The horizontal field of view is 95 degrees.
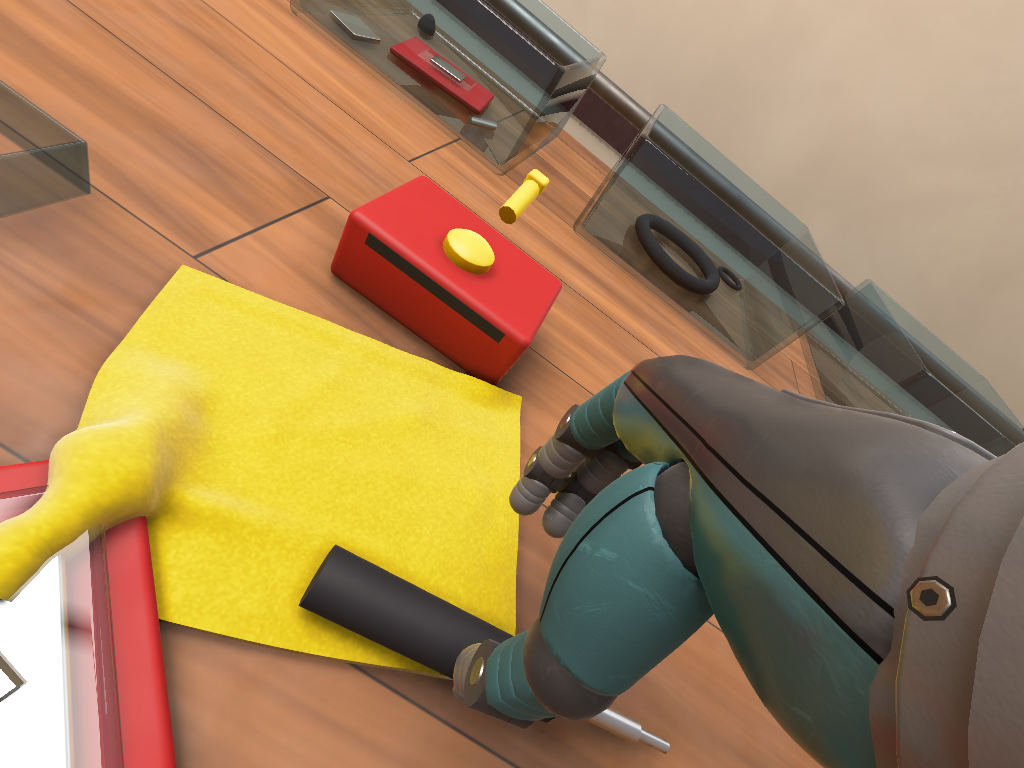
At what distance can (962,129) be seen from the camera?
2.899ft

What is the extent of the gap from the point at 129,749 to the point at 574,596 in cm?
15.8

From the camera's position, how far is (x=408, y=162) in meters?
0.471

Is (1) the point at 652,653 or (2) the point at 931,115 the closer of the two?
(1) the point at 652,653

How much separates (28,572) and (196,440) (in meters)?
0.071

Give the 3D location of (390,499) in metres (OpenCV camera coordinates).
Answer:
(-0.063, 0.060, 0.247)

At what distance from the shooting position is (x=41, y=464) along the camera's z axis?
0.574ft

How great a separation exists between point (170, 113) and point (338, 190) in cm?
11.8

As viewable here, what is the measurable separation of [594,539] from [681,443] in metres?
0.025

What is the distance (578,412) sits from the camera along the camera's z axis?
0.551 ft

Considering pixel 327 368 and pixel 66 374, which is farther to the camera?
pixel 327 368

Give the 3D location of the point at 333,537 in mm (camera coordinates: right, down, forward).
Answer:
(-83, 72, 220)

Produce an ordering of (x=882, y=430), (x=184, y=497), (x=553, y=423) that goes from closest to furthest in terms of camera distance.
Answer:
(x=882, y=430)
(x=184, y=497)
(x=553, y=423)

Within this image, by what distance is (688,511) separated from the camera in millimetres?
81

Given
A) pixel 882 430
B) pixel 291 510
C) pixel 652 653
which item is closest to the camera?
pixel 882 430

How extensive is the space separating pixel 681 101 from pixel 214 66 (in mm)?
914

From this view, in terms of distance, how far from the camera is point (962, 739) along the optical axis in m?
0.038

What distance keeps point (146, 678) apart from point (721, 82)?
1199mm

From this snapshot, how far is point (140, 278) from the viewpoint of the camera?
250 mm

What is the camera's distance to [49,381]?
0.202m

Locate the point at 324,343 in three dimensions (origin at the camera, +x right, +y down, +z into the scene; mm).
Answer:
(-112, -24, 283)

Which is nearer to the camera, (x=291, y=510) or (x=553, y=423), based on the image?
(x=291, y=510)

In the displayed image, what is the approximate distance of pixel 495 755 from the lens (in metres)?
0.207
